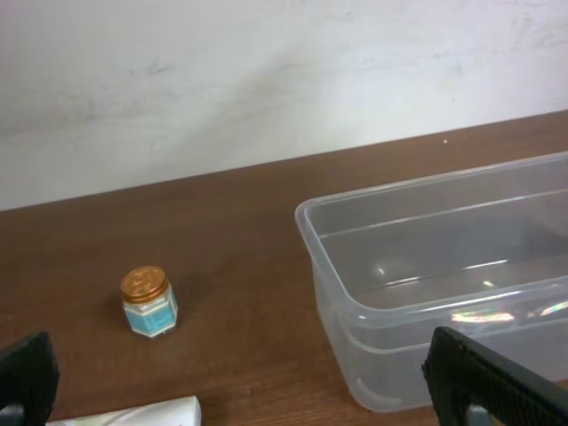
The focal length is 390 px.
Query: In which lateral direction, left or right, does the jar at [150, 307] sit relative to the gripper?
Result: Left
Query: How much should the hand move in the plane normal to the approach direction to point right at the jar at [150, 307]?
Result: 7.7 centimeters left, 13.5 centimeters down
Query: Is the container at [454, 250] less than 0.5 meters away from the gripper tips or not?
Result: Yes
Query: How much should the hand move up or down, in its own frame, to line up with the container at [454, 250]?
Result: 10.5 centimeters down
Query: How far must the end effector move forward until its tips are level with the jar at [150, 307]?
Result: Roughly 17.9 centimeters
